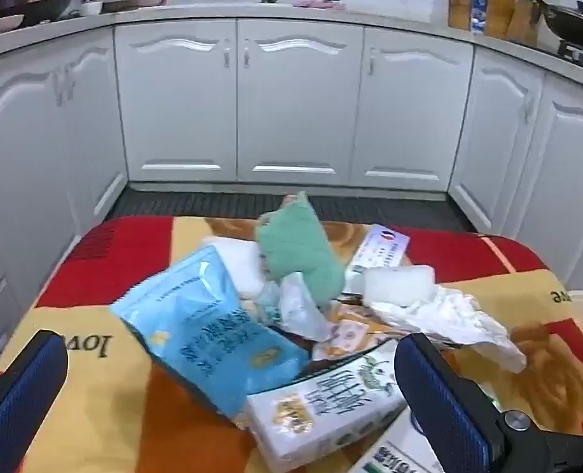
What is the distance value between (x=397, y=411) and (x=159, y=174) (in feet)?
4.809

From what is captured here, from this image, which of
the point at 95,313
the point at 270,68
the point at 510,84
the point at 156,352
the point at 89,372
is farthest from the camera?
the point at 270,68

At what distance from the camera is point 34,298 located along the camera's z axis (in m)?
0.778

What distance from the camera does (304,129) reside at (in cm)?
146.8

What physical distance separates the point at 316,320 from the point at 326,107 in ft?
4.197

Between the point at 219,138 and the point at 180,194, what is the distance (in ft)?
0.948

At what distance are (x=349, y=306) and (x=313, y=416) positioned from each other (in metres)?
0.110

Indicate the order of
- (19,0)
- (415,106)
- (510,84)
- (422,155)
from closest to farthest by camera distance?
(19,0)
(510,84)
(415,106)
(422,155)

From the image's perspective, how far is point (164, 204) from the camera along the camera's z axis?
147.8cm

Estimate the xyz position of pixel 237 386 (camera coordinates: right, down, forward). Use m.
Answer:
(-0.035, 0.103, 0.252)

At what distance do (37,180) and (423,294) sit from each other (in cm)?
88.3

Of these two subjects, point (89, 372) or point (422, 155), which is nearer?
point (89, 372)

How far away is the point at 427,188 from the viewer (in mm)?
1637

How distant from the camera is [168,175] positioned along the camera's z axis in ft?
5.007

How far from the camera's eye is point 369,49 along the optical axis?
51.28 inches

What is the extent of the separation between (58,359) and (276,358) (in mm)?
191

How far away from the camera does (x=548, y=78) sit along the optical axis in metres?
0.911

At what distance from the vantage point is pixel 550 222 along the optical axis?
97.3cm

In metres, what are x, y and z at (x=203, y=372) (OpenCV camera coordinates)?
(-0.055, 0.088, 0.238)

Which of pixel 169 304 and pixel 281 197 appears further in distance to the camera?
pixel 281 197

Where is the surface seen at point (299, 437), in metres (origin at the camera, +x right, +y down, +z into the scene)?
(0.008, 0.115, 0.205)

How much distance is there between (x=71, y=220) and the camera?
100.1cm

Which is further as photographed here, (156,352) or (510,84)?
(510,84)
